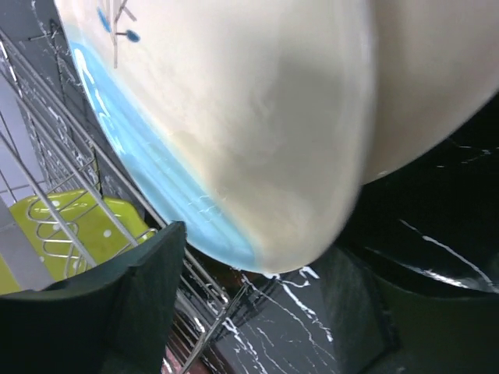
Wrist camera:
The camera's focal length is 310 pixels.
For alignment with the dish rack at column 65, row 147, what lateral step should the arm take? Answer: left 10.6 in
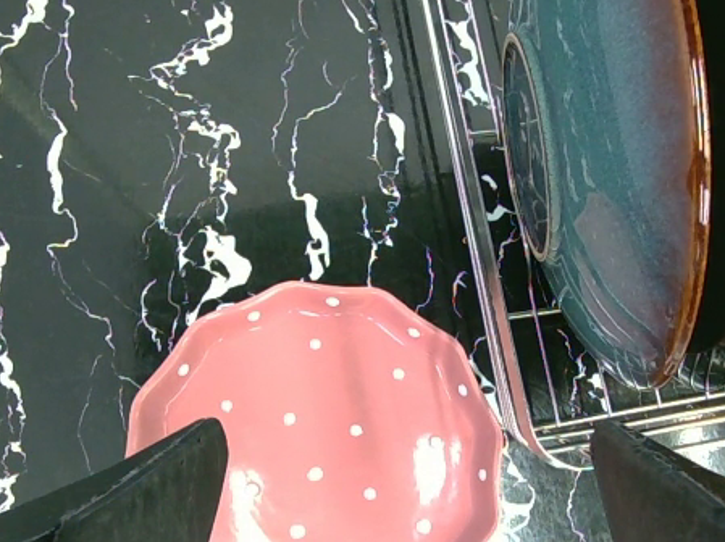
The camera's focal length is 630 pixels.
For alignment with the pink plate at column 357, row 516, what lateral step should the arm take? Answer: left 1.3 in
